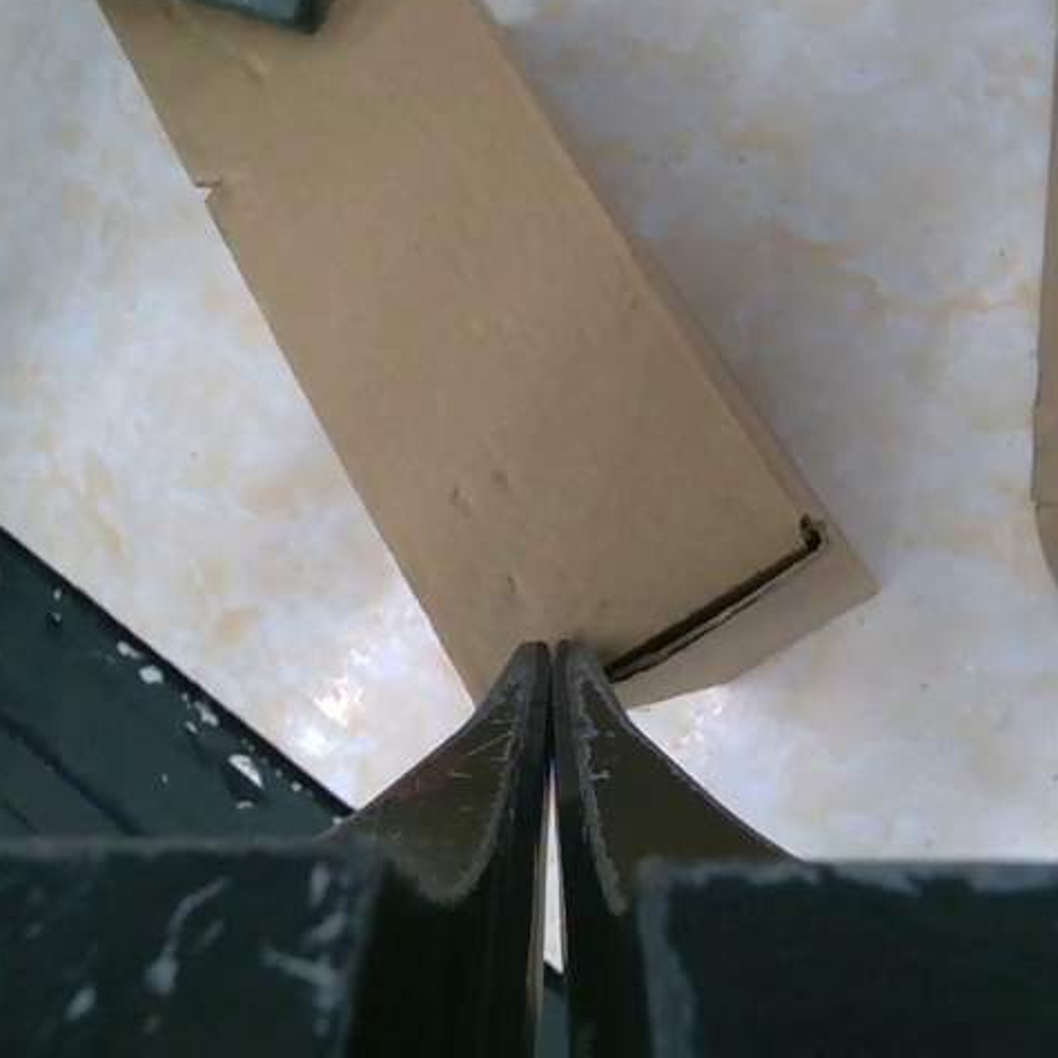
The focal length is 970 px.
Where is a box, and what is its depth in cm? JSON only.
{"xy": [595, 511], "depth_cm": 14.7}
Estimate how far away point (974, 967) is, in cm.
3.1
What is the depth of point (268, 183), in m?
0.170
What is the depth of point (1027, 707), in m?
0.293
